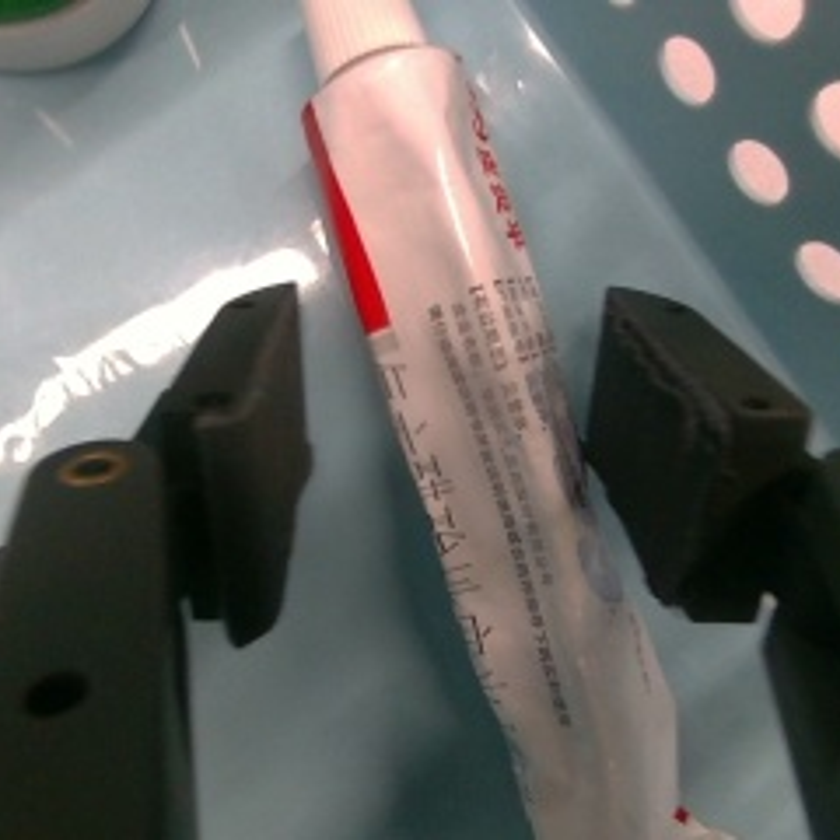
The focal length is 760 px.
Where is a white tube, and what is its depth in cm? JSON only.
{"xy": [481, 456], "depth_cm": 9.1}
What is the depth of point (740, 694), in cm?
11.4
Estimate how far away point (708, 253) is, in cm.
11.0
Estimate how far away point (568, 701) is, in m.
0.09
